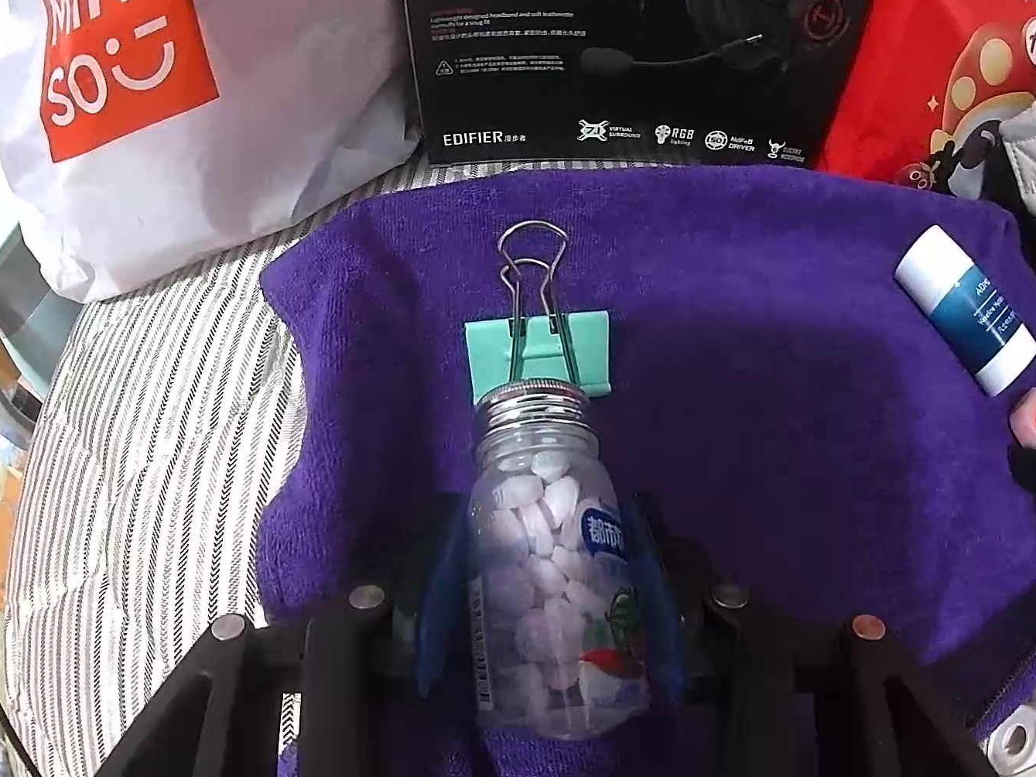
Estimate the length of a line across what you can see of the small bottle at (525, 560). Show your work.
Physical span ~ 3.3 cm
Endpoints: (470, 565), (627, 553)
Apparent span = sqrt((627 - 470)**2 + (565 - 553)**2) = 157 px
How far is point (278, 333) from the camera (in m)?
0.166
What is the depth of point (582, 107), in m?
0.191
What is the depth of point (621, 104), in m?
0.189
